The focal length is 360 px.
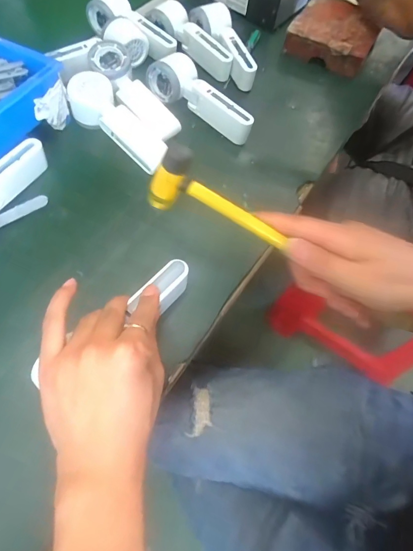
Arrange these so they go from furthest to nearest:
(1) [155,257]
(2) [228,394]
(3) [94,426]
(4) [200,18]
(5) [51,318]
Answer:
(4) [200,18], (2) [228,394], (1) [155,257], (5) [51,318], (3) [94,426]

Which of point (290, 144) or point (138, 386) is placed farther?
point (290, 144)

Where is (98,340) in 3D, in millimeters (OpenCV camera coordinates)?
(-80, 46, 273)

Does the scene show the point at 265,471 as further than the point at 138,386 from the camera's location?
Yes

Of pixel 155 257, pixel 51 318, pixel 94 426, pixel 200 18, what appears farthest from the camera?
pixel 200 18

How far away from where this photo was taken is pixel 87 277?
0.398m

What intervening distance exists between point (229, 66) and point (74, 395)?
49.1 cm

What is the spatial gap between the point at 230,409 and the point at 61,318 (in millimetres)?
248

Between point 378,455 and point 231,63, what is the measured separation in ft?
1.761

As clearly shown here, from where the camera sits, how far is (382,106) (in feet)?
2.520

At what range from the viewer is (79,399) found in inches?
10.28

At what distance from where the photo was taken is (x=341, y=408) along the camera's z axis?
440 millimetres

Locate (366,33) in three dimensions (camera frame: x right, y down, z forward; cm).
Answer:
(26.3, -39.8, 56.2)

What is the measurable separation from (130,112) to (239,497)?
1.646 feet

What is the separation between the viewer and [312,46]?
551 mm

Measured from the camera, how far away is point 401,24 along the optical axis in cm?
48.6

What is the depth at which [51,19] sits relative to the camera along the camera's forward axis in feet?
2.992

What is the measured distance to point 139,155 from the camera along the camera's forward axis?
1.461 ft

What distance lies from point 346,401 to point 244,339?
0.526m

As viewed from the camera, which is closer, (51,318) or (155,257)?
(51,318)

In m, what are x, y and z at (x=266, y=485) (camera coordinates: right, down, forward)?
(0.067, 0.234, 0.449)

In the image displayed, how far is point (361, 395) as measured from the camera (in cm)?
46.5

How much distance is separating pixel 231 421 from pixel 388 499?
0.173 metres
